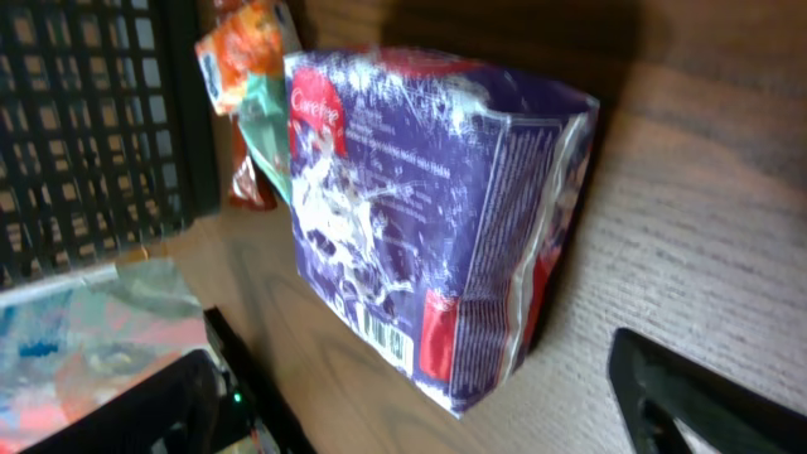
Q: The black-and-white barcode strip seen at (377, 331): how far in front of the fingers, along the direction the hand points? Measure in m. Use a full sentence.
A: Ignoring sideways offset, the black-and-white barcode strip seen at (377, 331) is ahead of the fingertips along the tool axis by 0.060 meters.
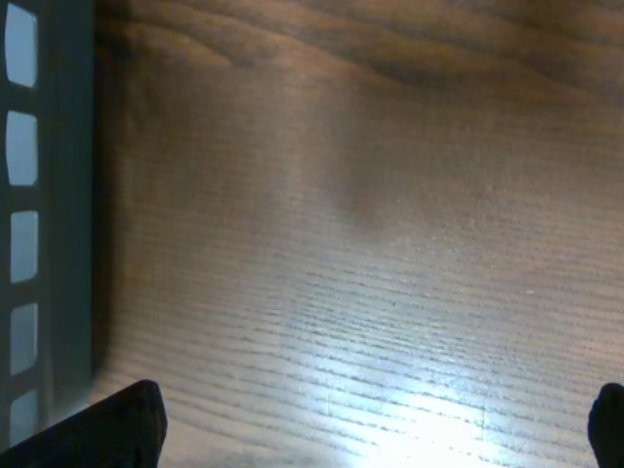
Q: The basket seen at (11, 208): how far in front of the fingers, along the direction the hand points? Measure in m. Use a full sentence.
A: Ignoring sideways offset, the basket seen at (11, 208) is ahead of the fingertips along the tool axis by 0.081 meters.
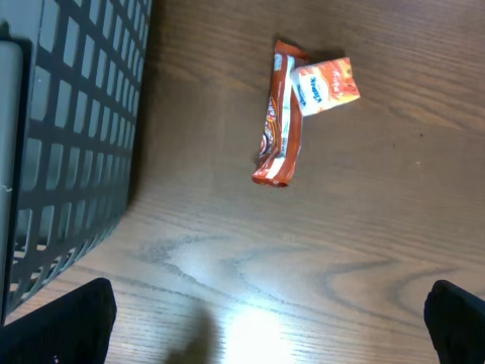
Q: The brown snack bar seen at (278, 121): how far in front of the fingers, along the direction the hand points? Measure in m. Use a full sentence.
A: Ignoring sideways offset, the brown snack bar seen at (278, 121) is ahead of the fingertips along the tool axis by 0.301 meters.
